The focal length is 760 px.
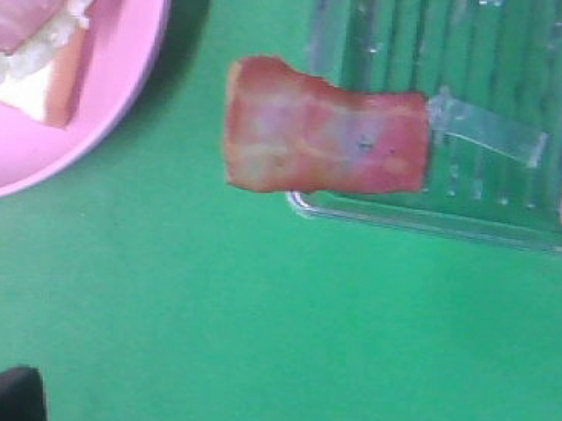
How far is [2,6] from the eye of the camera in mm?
325

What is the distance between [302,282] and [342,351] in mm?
35

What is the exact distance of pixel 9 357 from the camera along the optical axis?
0.361 meters

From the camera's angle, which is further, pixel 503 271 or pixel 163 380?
pixel 163 380

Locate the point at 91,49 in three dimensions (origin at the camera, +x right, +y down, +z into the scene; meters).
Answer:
(-0.082, -0.070, 0.342)

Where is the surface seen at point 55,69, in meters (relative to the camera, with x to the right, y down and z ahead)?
(-0.093, -0.058, 0.329)

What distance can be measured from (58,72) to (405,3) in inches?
5.83

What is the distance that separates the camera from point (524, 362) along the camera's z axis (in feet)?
1.034

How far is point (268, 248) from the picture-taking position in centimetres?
33.6

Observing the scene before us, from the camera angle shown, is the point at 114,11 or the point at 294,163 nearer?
the point at 294,163

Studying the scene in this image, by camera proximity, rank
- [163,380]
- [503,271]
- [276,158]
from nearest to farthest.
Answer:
[276,158] < [503,271] < [163,380]

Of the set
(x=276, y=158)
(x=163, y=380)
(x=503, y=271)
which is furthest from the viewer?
(x=163, y=380)

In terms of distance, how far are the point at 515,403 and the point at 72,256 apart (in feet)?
0.673

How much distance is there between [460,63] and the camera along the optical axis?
1.046 ft

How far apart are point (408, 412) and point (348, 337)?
41 millimetres

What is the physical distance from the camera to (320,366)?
0.333m

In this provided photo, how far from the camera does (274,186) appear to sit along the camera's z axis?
260mm

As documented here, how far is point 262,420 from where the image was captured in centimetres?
33.8

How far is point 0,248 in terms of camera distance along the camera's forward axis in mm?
361

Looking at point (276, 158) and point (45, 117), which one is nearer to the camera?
point (276, 158)

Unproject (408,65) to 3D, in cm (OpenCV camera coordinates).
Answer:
(5.4, -6.2, 32.3)

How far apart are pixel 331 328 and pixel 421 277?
4.5cm

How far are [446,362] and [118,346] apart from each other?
5.76 inches
